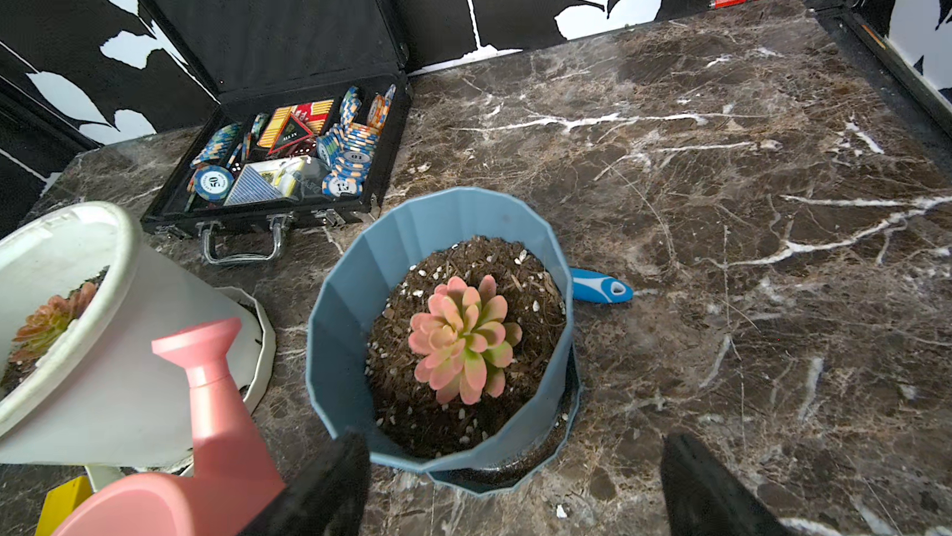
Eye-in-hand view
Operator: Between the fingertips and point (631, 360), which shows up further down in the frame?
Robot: the fingertips
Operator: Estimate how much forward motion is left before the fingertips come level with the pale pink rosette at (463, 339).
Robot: 0.086 m
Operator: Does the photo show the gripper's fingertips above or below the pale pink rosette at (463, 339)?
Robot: below
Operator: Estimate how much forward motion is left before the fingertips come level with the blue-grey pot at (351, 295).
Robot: 0.118 m
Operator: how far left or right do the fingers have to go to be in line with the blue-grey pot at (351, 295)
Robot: left: 0.095 m
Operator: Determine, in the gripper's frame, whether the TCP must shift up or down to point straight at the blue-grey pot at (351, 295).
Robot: down
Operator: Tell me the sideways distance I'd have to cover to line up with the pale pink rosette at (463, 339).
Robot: left: 0.025 m
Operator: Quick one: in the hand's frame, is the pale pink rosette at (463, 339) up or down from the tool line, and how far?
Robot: down: 0.043 m
